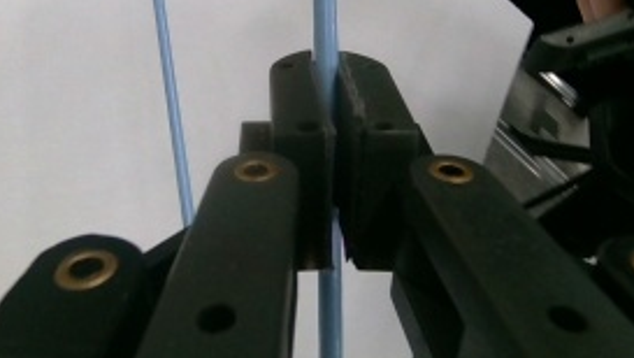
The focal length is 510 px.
Question: What's the range from the camera to the spot at pixel column 314, row 345? (Unit: inches)
Answer: About 11 inches

Question: Less than 2 inches from the camera: is that where the spot at pixel column 312, row 217 is?
Answer: No

Question: Depth to the spot at pixel column 196, row 273, please. (Unit: inches)
Answer: About 2 inches

Question: Who is nearer to the camera, the spot at pixel column 19, row 138 or the spot at pixel column 114, row 54?
Answer: The spot at pixel column 19, row 138

